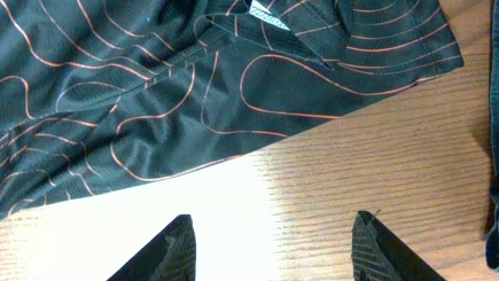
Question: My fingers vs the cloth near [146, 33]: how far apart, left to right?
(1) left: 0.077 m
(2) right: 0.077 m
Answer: (1)

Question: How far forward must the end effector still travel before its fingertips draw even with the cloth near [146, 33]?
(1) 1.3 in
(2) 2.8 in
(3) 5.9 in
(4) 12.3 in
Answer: (3)

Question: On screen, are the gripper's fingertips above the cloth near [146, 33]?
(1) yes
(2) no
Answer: (2)

